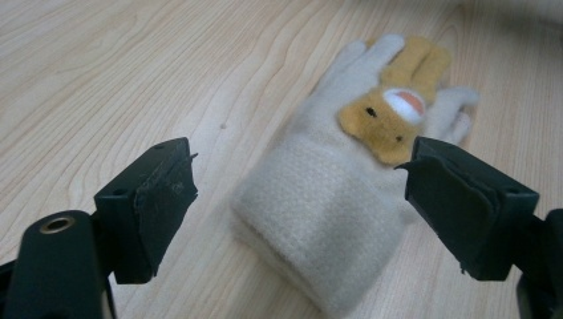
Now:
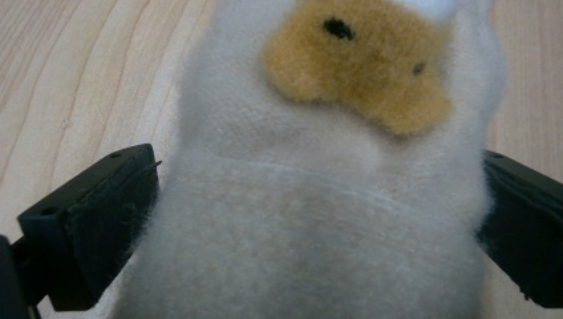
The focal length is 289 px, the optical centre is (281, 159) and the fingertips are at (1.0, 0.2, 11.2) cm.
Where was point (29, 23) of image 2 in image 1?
[211, 69]
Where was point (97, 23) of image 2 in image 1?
[246, 78]
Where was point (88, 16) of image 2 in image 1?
[241, 73]
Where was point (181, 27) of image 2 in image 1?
[292, 91]
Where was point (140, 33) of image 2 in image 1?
[269, 89]
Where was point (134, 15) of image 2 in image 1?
[267, 79]
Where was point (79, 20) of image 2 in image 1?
[236, 74]
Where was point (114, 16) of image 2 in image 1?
[256, 77]
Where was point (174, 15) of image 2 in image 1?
[289, 84]
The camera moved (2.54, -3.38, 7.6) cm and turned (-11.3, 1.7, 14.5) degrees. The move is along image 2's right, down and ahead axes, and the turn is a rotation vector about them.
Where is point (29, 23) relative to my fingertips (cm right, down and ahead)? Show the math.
Same point in image 1: (211, 69)
Lens distortion: small
With the camera's turn undone = (211, 69) rotated by (11.3, -1.7, -14.5) degrees = (166, 25)
Shift in x = 166 - 29 = 137 px
Pixels from centre = 166 - 281 = -115 px
Depth = (focal length * move right - pixels from centre * move ahead) / shift = (289 * 2.54 - (-115) * 7.6) / 137 = (734.06 - (-874)) / 137 = 1608.06 / 137 = 11.7 cm
Right of the camera = (x - centre x) * depth / focal length = (29 - 281) * 11.7 / 289 = -10.2 cm
Down from the camera = (y - centre y) * depth / focal length = (23 - 159) * 11.7 / 289 = -5.5 cm
Offset = (right, down, depth) - fingertips = (-10.2, -5.5, 11.7) - (1.0, 0.2, 11.2) = (-11.2, -5.7, 0.5) cm
Is that point where the fingertips would close? no
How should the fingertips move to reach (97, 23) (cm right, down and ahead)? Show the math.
Same point in image 1: (246, 78)
Lens distortion: small
With the camera's turn undone = (246, 78) rotated by (11.3, -1.7, -14.5) degrees = (206, 26)
Shift in x = 206 - 97 = 109 px
Pixels from centre = 206 - 281 = -75 px
Depth = (focal length * move right - pixels from centre * move ahead) / shift = (289 * 2.54 - (-75) * 7.6) / 109 = (734.06 - (-570)) / 109 = 1304.06 / 109 = 12.0 cm
Right of the camera ~ -7.8 cm
Down from the camera ~ -5.7 cm
Offset = (right, down, depth) - fingertips = (-7.8, -5.7, 12.0) - (1.0, 0.2, 11.2) = (-8.8, -5.9, 0.8) cm
Is that point where the fingertips would close? no
